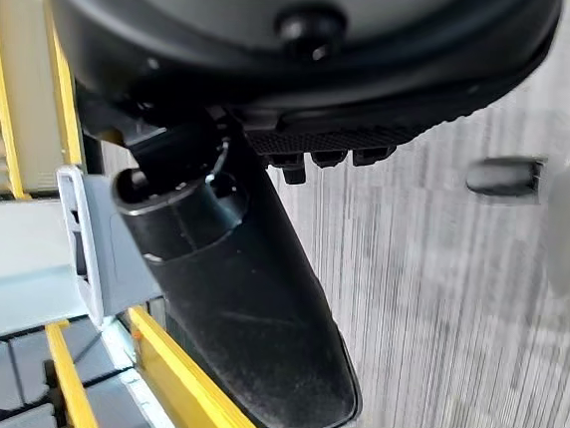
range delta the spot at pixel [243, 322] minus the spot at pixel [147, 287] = -1.04 m
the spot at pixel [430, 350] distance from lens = 0.64 m
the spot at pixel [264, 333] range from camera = 0.07 m
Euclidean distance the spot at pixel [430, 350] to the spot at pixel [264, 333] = 0.71 m
